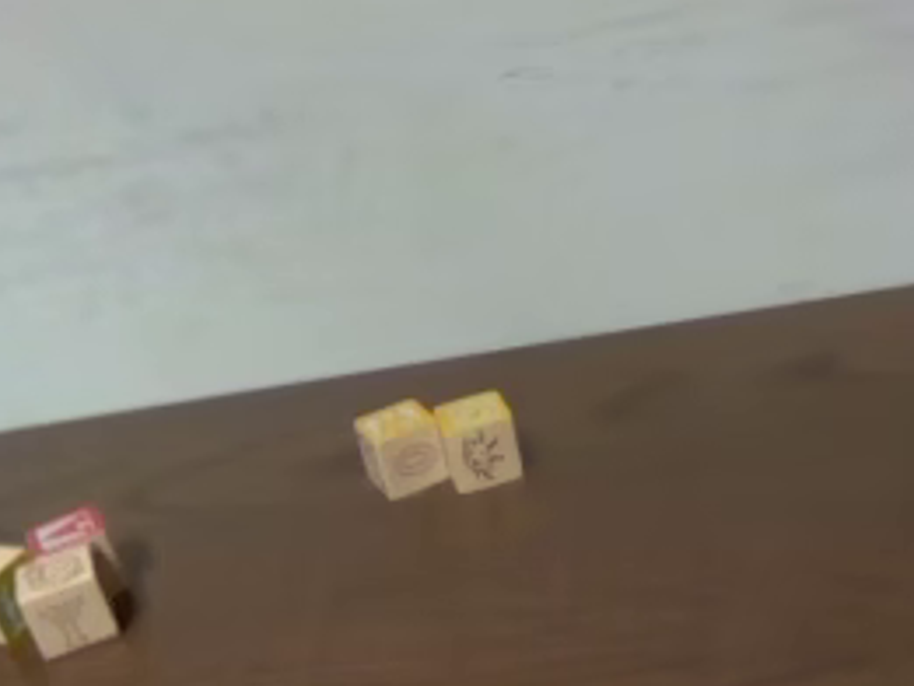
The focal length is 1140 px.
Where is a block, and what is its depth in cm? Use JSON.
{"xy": [400, 442], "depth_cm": 49.0}
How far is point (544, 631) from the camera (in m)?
0.40
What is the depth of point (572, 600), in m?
0.41
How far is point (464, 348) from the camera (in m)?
0.62
